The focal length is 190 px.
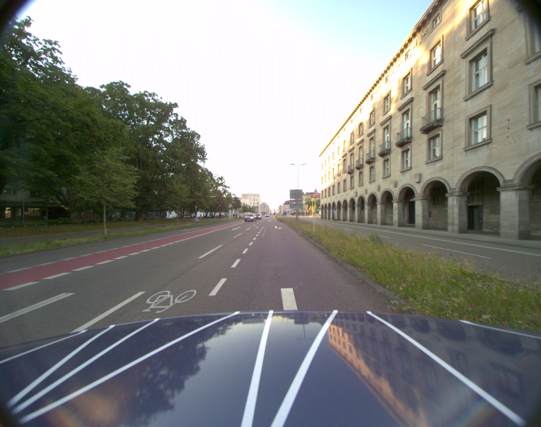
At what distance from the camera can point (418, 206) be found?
19.2 meters

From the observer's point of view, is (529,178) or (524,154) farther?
(529,178)

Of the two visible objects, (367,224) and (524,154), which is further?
(367,224)

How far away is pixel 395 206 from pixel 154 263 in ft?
82.5

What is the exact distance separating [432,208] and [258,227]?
20.2 metres

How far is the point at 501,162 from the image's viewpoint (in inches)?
479

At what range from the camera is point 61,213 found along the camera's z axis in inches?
1905

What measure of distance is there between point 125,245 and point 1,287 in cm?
659

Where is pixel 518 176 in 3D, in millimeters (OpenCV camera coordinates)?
(14721, -2306, 11341)

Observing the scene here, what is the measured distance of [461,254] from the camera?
8314 millimetres

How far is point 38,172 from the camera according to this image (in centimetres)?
1111

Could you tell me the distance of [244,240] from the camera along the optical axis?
12.1 metres

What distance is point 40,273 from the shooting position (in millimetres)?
5884

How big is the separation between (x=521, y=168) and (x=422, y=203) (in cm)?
769

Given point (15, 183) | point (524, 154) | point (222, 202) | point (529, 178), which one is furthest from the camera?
point (222, 202)

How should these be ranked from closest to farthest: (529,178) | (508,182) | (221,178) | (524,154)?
1. (524,154)
2. (508,182)
3. (529,178)
4. (221,178)

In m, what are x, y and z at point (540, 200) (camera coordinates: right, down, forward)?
(18.27, -1.02, 12.89)

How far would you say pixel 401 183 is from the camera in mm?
21906

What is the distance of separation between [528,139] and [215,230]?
23175 millimetres

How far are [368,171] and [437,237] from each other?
1711 cm

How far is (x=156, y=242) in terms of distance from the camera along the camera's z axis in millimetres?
12135

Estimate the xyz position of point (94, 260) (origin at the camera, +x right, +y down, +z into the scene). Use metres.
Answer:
(-7.10, 1.78, 7.60)

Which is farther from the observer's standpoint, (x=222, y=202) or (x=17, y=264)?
(x=222, y=202)
